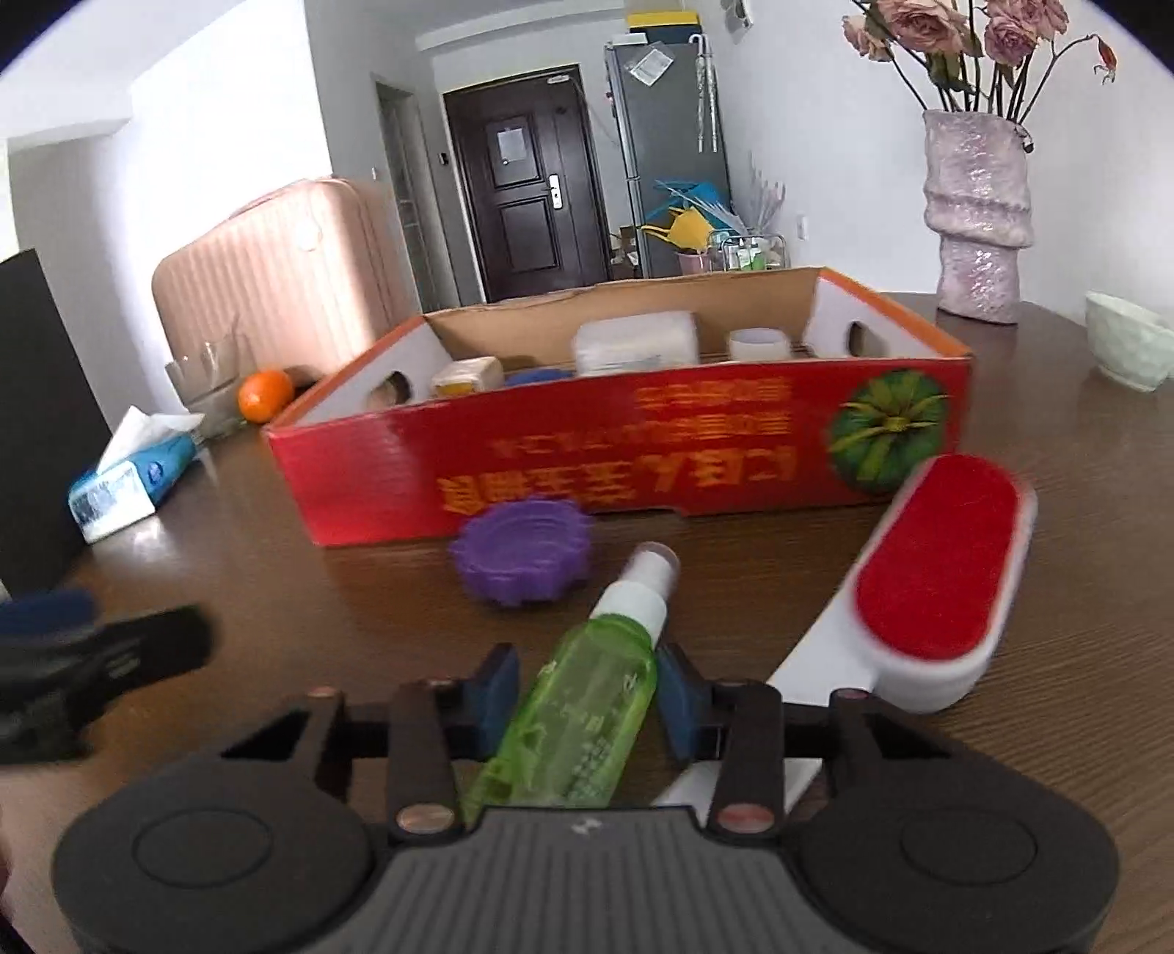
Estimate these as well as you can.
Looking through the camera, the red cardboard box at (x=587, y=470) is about 22.5 centimeters away.
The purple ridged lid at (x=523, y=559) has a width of 5.3 centimeters.
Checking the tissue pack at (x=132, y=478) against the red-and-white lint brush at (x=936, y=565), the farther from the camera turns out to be the tissue pack.
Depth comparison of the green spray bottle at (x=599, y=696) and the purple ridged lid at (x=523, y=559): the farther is the purple ridged lid.
